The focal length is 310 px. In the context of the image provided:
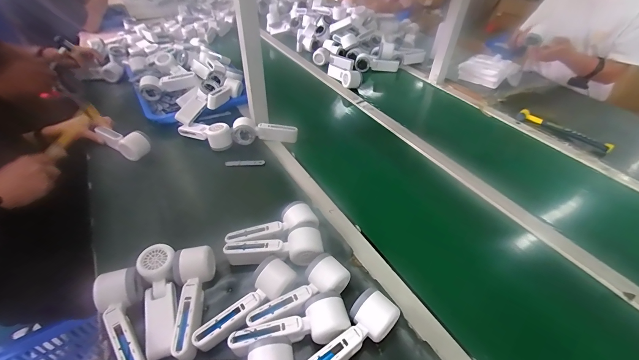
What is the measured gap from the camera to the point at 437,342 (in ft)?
1.489

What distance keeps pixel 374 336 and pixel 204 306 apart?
0.269 meters

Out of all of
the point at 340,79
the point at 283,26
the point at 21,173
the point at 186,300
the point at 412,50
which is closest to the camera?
the point at 186,300

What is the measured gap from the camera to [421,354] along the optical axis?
0.438 metres

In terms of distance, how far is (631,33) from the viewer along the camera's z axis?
3.550 feet

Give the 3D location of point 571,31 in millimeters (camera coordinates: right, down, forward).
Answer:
(1011, -593, 1225)

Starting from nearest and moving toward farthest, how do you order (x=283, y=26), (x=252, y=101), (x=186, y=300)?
(x=186, y=300)
(x=252, y=101)
(x=283, y=26)

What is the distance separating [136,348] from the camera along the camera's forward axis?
0.406 m

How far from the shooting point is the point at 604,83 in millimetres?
1161

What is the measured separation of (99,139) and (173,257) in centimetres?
47.2

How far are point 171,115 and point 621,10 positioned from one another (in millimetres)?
1549

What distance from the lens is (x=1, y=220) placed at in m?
0.551

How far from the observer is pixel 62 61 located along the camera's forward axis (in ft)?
2.997

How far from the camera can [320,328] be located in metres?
0.434

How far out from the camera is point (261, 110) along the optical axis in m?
0.823

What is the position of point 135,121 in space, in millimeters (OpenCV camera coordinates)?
(-495, -156, 822)

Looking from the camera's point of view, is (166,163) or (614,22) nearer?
(166,163)

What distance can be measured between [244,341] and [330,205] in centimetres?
33.3

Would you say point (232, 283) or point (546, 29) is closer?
point (232, 283)

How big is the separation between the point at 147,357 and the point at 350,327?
0.927 feet

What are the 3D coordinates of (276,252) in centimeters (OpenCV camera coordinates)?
(-7.4, 12.3, 52.4)

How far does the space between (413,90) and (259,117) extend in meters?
0.746

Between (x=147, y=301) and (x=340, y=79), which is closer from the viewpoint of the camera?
(x=147, y=301)
